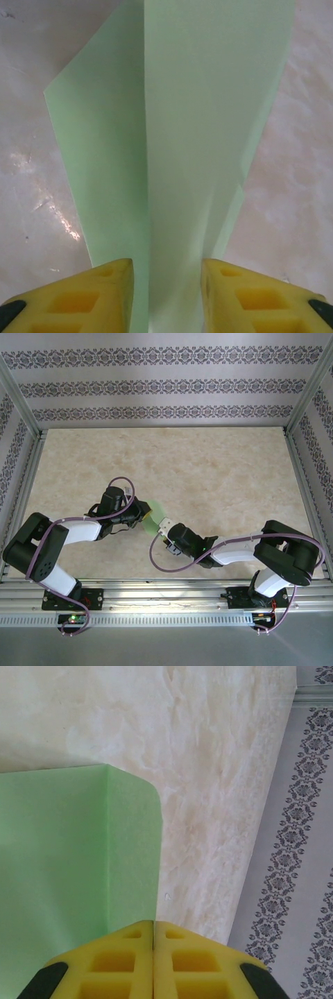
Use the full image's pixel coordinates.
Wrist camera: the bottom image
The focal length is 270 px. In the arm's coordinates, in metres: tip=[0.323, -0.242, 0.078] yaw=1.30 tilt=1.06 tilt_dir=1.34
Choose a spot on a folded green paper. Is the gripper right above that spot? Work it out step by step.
Folded green paper: pixel (25, 868)
Spot straight below the gripper: (35, 884)
Gap right in the image ≈ -0.003 m
Gap up in the image ≈ 0.010 m
Image right, in the arm's axes = (cos(yaw), sin(yaw)) = (cos(1.30), sin(1.30)) = (0.267, 0.964)
Image up, in the arm's axes = (-sin(yaw), cos(yaw)) = (-0.964, 0.267)
Move = gap right × image right + gap up × image up = -0.003 × (0.267, 0.964) + 0.010 × (-0.964, 0.267) = (-0.010, 0.000) m
Goal = tip + move = (0.323, -0.242) + (-0.010, 0.000) = (0.313, -0.242) m
Distance to move = √((-0.010)² + 0.000²) = 0.010 m
Lined up (within 0.02 m)? 0.010 < 0.02, so yes
